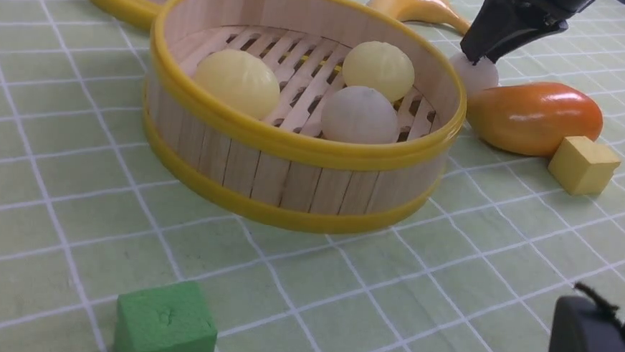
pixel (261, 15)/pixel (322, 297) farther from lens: pixel (261, 15)
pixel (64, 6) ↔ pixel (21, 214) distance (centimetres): 24
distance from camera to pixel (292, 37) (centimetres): 54
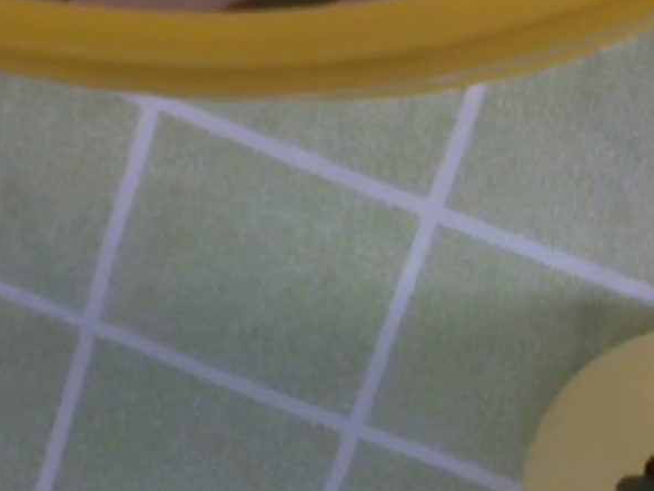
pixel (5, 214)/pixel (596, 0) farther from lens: pixel (5, 214)
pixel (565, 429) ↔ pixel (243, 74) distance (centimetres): 8
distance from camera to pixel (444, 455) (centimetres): 16
